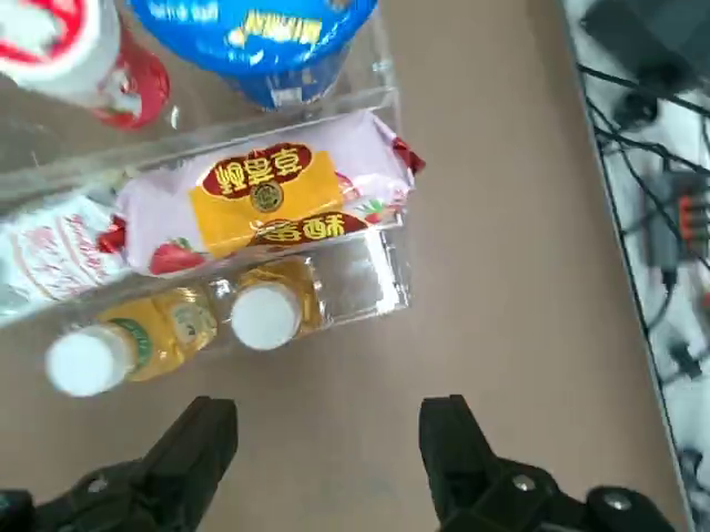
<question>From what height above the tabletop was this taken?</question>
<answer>Roughly 42 cm.</answer>
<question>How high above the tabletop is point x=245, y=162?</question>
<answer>Roughly 17 cm.</answer>
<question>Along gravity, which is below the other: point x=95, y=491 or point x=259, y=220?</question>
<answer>Point x=259, y=220.</answer>
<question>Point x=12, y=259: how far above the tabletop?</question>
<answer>Roughly 17 cm.</answer>
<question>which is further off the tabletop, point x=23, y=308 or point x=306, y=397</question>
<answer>Point x=23, y=308.</answer>
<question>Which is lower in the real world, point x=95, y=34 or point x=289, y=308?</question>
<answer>Point x=289, y=308.</answer>
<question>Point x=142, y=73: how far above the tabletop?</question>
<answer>Roughly 18 cm.</answer>
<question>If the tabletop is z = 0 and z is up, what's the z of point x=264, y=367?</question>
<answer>Roughly 0 cm.</answer>
